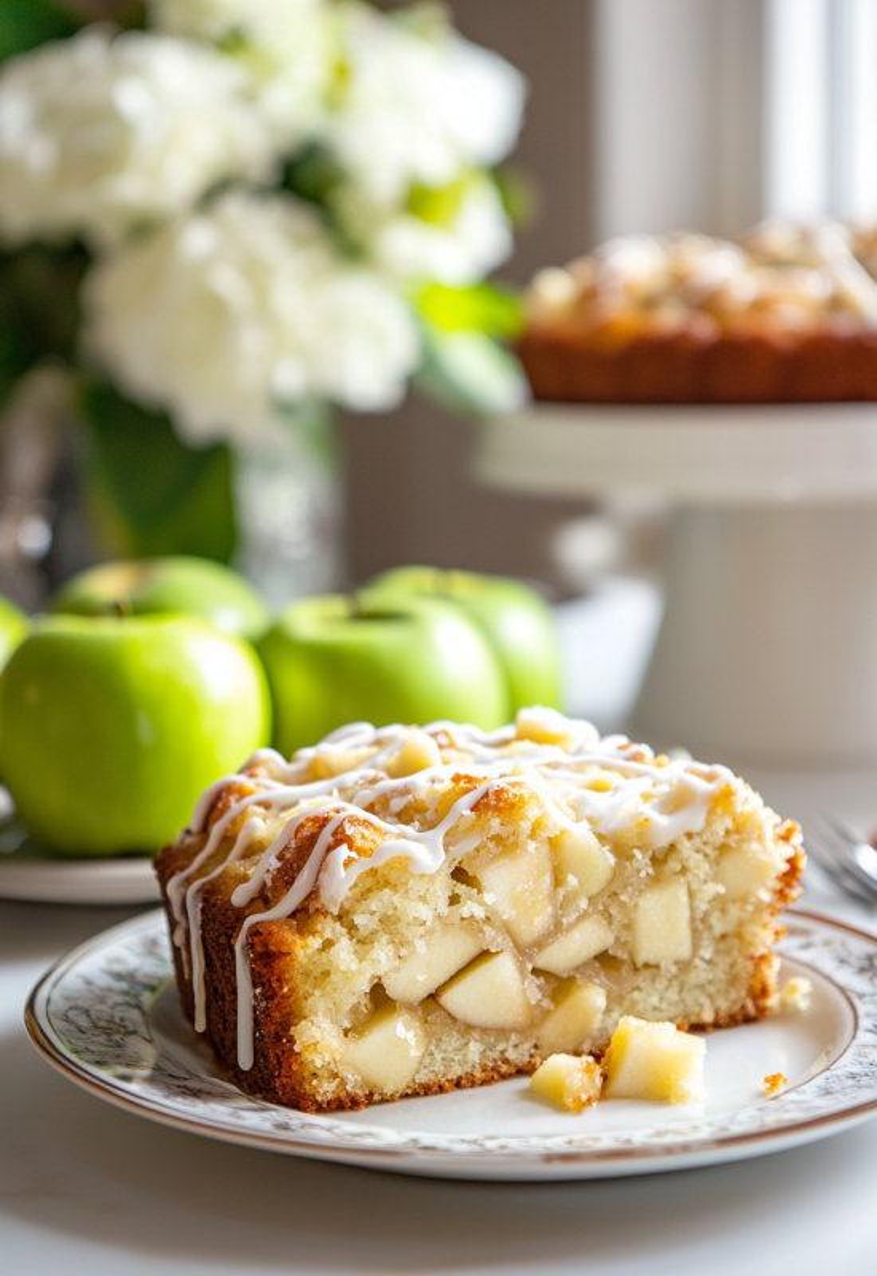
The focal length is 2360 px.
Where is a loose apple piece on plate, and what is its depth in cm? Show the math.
Pixel: (654, 1063)
Opposite edges: (606, 1053), (702, 1074)
Size in pixels = √((702 - 606)² + (1074 - 1053)²) = 98 px
Physical size ≈ 2.0 cm
Depth = focal length × physical size / size in pixels = 2360 × 2.0 / 98 = 48.2 cm
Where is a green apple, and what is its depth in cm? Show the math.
Pixel: (377, 667)
Opposite edges: (265, 667), (498, 667)
Size in pixels = 498 - 265 = 233 px
Physical size ≈ 6.6 cm
Depth = focal length × physical size / size in pixels = 2360 × 6.6 / 233 = 66.8 cm
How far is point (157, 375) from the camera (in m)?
0.840
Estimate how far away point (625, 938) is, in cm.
52.5
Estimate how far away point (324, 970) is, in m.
0.491
